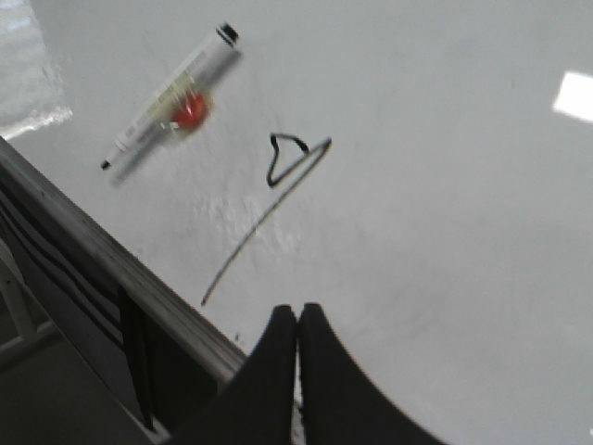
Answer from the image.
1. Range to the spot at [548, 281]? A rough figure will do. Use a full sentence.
From the viewpoint of this photo, the spot at [548, 281] is 22 centimeters away.
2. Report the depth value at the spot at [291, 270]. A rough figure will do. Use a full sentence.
The estimated depth of the spot at [291, 270] from the camera is 27 centimeters.
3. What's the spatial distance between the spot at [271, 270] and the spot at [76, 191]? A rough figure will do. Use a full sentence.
The actual distance between the spot at [271, 270] and the spot at [76, 191] is close to 18 centimeters.
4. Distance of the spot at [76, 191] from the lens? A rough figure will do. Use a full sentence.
The distance from the camera to the spot at [76, 191] is 35 centimeters.
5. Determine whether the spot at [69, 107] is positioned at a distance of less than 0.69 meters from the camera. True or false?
True
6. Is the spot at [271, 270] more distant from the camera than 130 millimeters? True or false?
True
